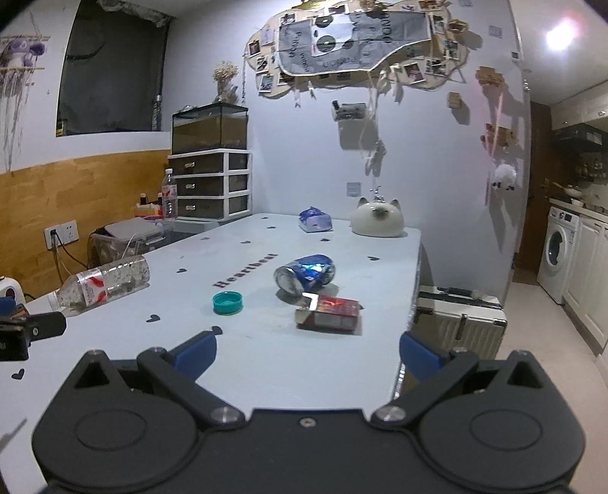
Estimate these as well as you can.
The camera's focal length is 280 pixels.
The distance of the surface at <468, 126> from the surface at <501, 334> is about 73.5 cm.
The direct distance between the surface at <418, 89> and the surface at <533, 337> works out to 173.8 cm.
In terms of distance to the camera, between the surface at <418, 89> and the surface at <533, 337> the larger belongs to the surface at <533, 337>.
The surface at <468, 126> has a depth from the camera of 81.4 cm.
